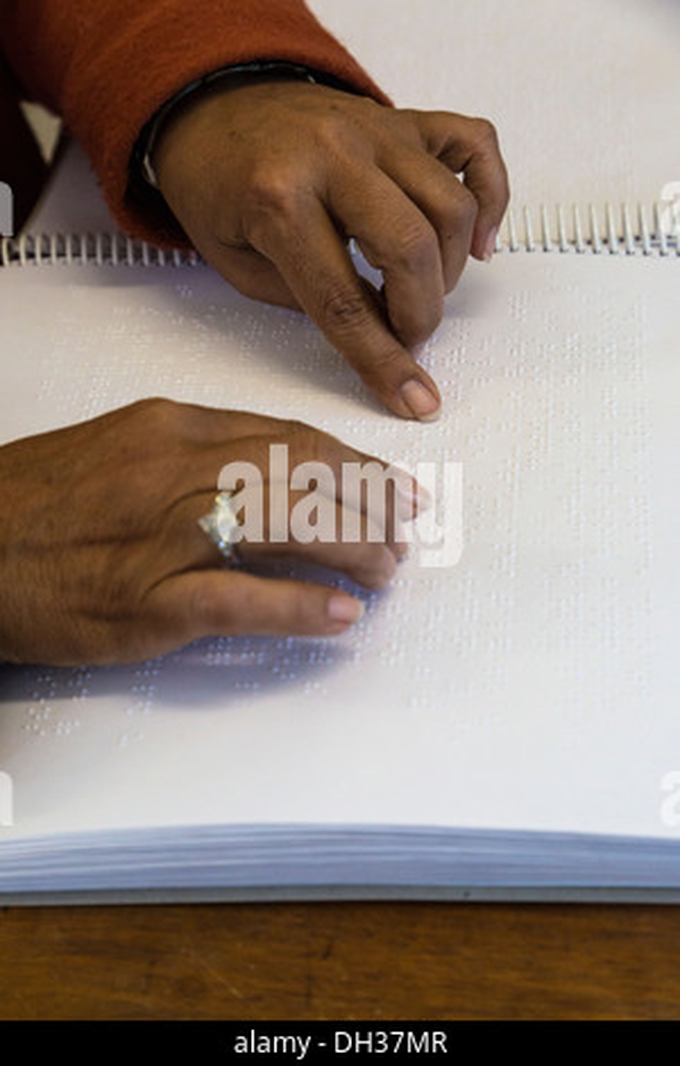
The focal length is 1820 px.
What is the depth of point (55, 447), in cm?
53.6
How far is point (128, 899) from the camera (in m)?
0.506
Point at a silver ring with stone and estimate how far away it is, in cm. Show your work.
Position in the image: (223, 527)
Endpoints: (218, 495), (232, 565)
Apparent size = sqrt((232 - 218)^2 + (565 - 495)^2) = 71 px
True size: about 2.0 cm
Distance from the camera = focal length * true size / apparent size = 1820 * 2.0 / 71 = 51.3 cm
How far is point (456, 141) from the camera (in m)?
0.591
